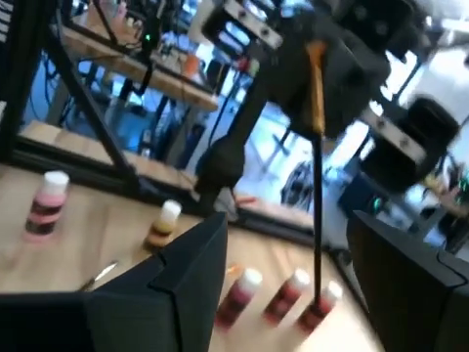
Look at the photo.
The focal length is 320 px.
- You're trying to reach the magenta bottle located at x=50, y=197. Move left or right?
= left
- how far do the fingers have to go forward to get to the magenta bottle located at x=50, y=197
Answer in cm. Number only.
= 26.5
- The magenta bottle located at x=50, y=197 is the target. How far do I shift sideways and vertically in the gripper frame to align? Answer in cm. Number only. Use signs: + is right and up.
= [-28.3, -11.3]
